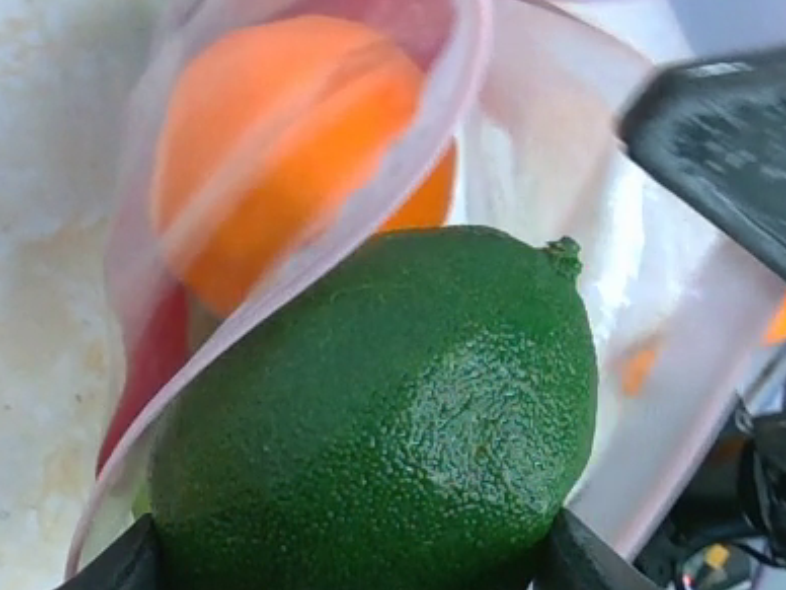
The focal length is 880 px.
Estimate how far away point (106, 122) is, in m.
0.38
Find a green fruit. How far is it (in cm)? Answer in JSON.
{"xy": [367, 461], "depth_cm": 11.8}
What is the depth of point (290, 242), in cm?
18.2
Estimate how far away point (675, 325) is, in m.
0.16
